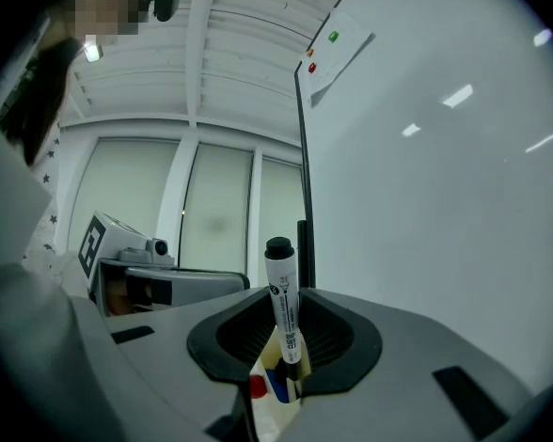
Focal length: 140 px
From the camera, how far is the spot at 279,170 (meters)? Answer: 1.93 meters
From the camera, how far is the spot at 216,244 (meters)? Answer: 1.57 meters
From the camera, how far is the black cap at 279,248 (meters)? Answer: 0.08 meters
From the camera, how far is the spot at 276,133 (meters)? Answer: 1.66 meters
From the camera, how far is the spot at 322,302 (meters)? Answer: 0.08 meters
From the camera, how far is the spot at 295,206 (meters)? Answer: 1.94 meters
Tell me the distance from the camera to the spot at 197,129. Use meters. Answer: 1.51 meters
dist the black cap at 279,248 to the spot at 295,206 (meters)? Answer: 1.89 meters
